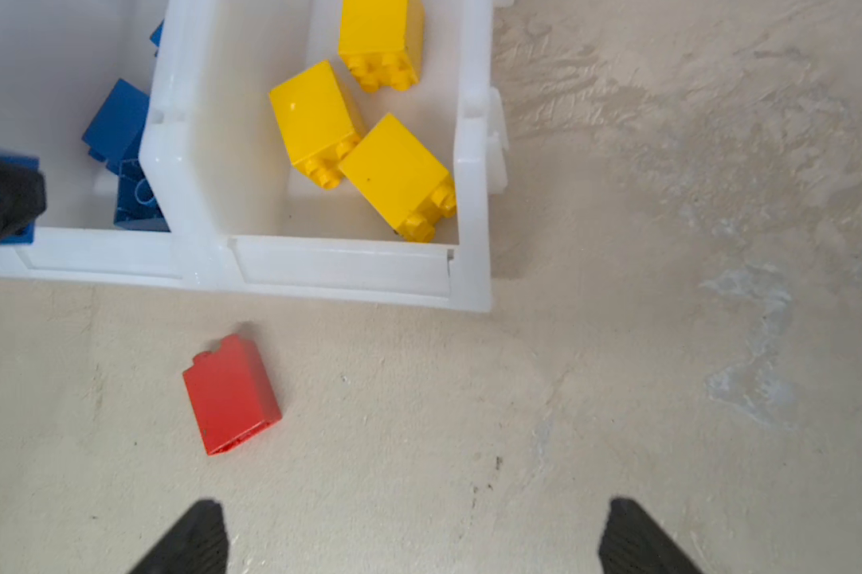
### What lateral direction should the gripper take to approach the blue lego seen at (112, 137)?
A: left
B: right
A

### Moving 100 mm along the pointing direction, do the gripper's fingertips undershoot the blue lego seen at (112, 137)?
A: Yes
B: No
A

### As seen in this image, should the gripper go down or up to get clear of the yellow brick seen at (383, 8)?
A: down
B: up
A

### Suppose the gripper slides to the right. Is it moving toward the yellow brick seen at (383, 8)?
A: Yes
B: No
B

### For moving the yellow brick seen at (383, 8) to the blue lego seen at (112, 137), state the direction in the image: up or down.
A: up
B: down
B

